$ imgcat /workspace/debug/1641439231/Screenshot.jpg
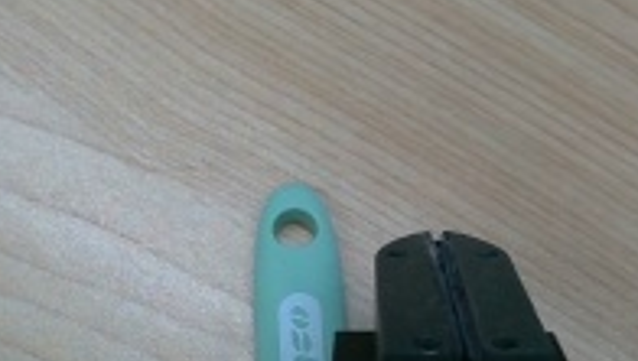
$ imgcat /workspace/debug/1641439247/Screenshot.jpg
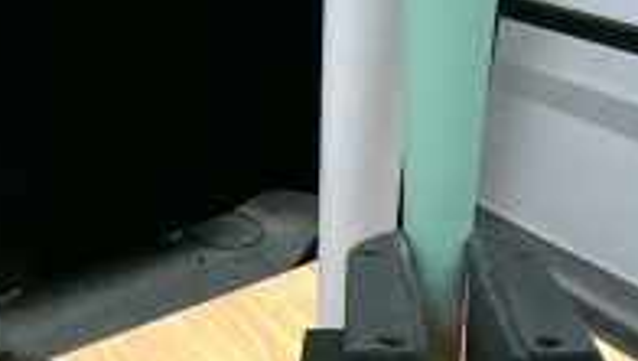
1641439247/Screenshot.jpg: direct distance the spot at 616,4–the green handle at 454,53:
154 cm.
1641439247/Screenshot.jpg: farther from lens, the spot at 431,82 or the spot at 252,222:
The spot at 252,222.
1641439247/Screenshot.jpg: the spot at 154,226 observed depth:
173 cm.
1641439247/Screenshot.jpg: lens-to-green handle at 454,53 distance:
8 cm.
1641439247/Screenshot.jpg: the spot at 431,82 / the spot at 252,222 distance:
190 cm.
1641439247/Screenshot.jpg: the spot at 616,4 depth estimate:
146 cm.
